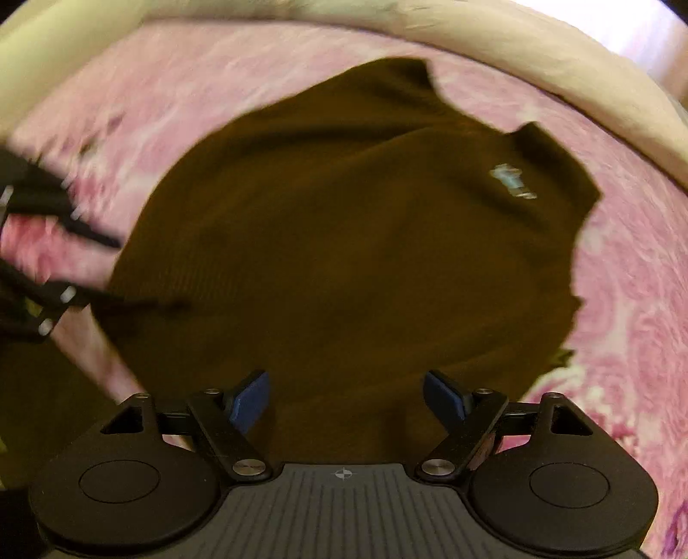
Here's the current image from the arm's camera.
The depth of the point at <426, 449> is 7.0 in.
The depth of the pale pillow at pixel <559, 65> is 14.1 in.
The depth of the point at <467, 273> is 9.7 in.
The depth of the point at <603, 278> is 9.9 in.
The depth of the point at <474, 173> is 11.1 in.
The depth of the point at <68, 332> is 8.8 in.
Comparing the point at <219, 122> and the point at <195, 328>, the more distant object is the point at <219, 122>.
